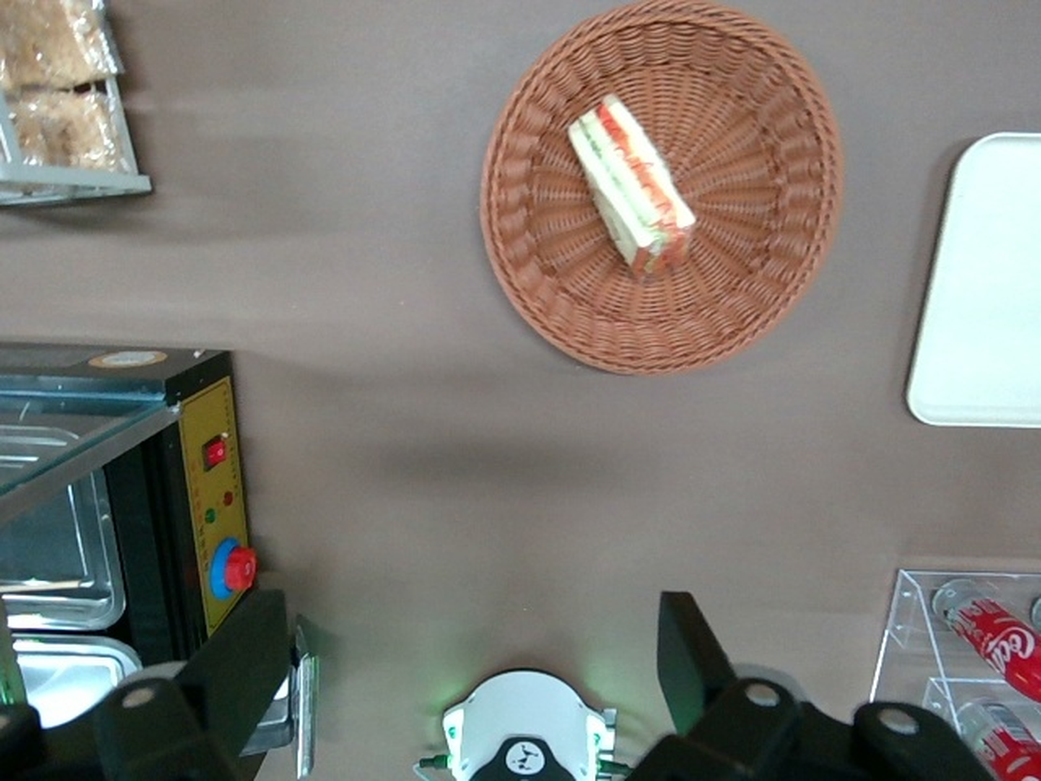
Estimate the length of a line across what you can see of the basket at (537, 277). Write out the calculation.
Real span: about 29.2 cm
Edges: (482, 187), (841, 187)
Apparent span = 841 - 482 = 359 px
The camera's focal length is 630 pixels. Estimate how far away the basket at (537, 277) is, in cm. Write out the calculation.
Depth = focal length * real span / apparent span = 630 * 29.2 / 359 = 51.2 cm
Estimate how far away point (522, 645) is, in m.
0.712
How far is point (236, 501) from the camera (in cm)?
63.3
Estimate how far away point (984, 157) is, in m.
0.548
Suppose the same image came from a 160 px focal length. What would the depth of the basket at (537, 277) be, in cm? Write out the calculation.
Depth = focal length * real span / apparent span = 160 * 29.2 / 359 = 13.0 cm
